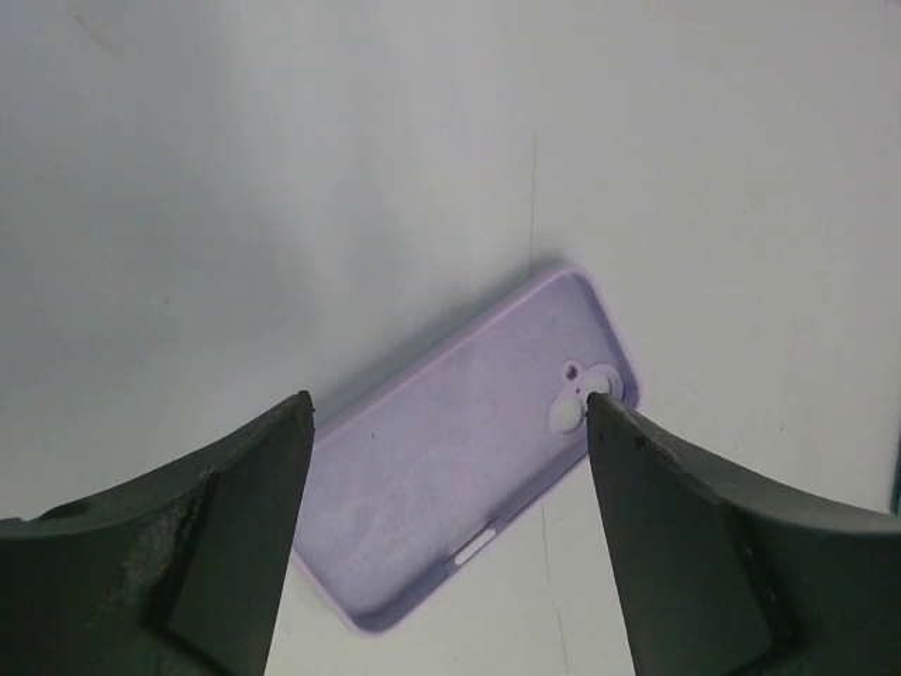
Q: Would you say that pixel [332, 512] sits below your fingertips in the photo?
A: Yes.
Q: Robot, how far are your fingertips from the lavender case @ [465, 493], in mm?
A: It measures 72 mm.
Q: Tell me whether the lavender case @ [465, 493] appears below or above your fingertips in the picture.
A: In the picture, the lavender case @ [465, 493] is below the fingertips.
